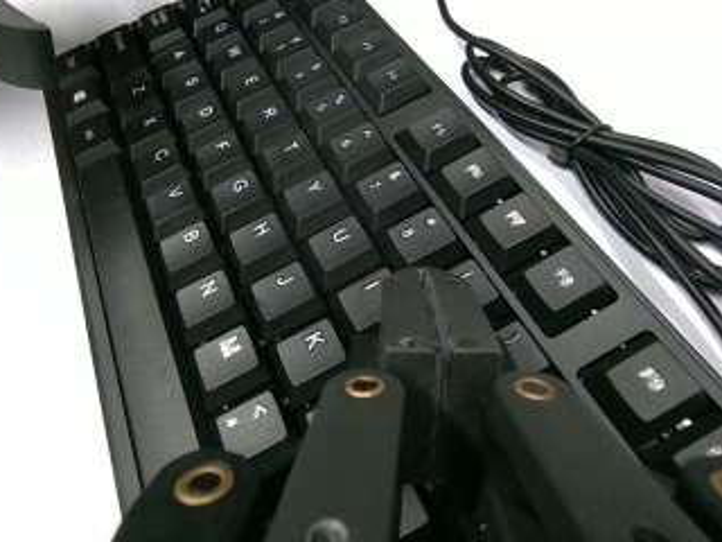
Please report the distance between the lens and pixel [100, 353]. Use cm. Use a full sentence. In camera coordinates, pixel [100, 353] has a depth of 13.4 centimeters.
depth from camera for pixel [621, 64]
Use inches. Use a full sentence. Pixel [621, 64] sits 6.7 inches from the camera.
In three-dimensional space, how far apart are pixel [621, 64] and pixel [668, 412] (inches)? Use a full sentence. The distance separating pixel [621, 64] and pixel [668, 412] is roughly 5.1 inches.
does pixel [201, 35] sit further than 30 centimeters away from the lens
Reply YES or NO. NO
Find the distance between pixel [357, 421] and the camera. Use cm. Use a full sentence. The z-distance from the camera to pixel [357, 421] is 6.2 centimeters.
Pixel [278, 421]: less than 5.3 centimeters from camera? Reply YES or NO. NO
